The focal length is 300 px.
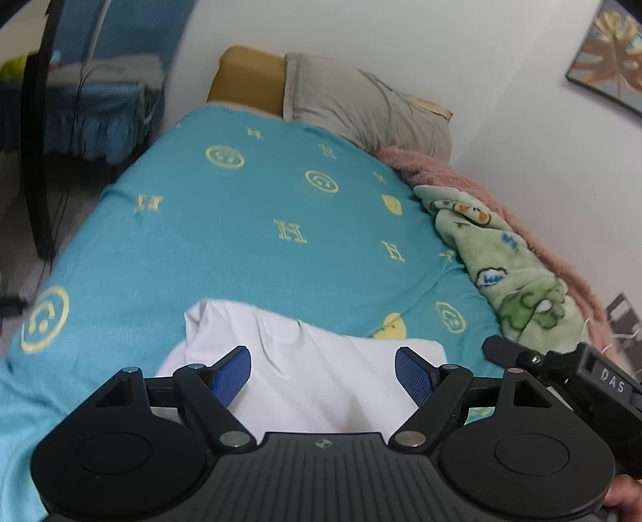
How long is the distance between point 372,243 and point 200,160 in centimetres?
34.3

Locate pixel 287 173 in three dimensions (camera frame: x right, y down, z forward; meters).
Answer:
(-0.074, -0.212, 0.564)

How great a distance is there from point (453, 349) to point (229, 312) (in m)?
0.356

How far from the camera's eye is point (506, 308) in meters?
0.541

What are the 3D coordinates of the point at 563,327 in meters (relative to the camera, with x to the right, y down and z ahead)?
(0.471, 0.091, 0.446)

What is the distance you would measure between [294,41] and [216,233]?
3.087 ft

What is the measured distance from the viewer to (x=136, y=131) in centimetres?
68.3

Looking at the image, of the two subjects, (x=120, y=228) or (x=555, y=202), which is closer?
(x=120, y=228)

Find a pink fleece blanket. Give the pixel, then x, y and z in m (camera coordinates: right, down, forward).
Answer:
(437, 168), at (0.346, -0.344, 0.829)

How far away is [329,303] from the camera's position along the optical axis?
364 millimetres

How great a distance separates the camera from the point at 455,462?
50mm

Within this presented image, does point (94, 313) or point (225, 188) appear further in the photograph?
point (225, 188)

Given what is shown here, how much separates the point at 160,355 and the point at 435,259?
0.572m

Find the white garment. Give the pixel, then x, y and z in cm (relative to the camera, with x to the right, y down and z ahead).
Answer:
(305, 374), at (-1.6, 7.8, 24.5)

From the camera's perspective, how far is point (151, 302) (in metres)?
0.253

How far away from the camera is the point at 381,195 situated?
2.339ft

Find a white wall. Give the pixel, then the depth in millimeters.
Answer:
[461,51], 883 millimeters

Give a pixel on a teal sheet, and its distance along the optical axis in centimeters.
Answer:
(224, 257), 33.7 centimeters

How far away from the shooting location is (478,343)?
0.482m

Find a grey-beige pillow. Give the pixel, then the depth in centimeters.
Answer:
(360, 108), 85.5 centimeters

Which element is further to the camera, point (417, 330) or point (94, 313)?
point (417, 330)

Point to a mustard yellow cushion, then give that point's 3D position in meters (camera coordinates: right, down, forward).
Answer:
[245,80], at (-0.260, -0.657, 0.798)

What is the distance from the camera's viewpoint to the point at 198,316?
24.8 cm
